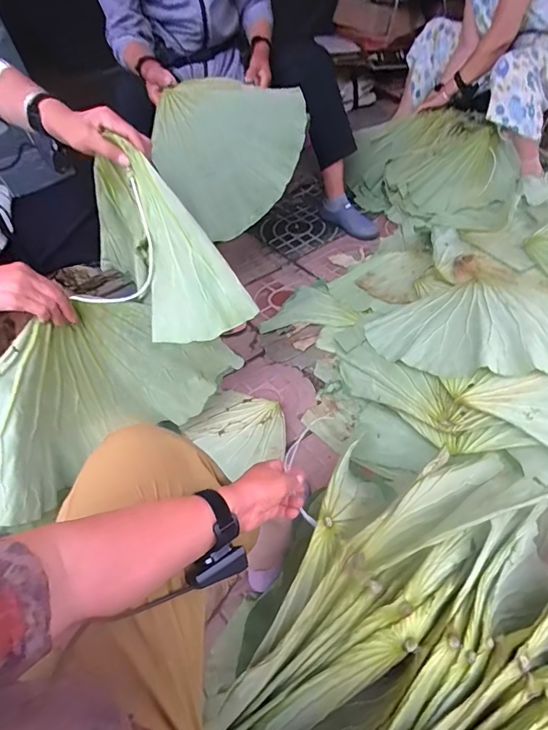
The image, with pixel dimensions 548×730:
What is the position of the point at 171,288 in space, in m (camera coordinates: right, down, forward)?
(-0.165, -0.120, 0.744)

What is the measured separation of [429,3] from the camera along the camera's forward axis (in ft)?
7.228

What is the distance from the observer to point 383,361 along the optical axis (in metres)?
0.986

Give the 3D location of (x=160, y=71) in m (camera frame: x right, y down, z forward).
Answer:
(-0.285, -0.758, 1.240)

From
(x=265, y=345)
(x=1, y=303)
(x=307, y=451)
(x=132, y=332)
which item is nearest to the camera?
(x=1, y=303)

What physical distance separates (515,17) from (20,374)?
2021 mm

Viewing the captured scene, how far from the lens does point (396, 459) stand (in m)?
0.924

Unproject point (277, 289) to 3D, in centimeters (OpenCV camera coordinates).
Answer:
(2.4, -24.5, 147.1)

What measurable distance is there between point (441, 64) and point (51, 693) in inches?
98.44

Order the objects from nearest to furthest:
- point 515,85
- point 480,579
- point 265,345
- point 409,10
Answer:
point 480,579, point 265,345, point 515,85, point 409,10

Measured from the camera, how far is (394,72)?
2.226m

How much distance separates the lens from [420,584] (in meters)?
0.516

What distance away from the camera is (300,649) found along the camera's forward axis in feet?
1.751

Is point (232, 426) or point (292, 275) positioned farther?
point (292, 275)

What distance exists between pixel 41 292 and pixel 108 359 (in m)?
0.186

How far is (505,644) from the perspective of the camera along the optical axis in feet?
1.571

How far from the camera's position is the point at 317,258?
1618mm

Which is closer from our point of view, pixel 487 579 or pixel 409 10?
pixel 487 579

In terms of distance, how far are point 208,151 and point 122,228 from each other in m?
0.519

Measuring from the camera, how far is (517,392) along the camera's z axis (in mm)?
816

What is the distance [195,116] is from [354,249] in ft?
2.154

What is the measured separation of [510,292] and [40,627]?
1.121 meters

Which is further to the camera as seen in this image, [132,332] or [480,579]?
[132,332]
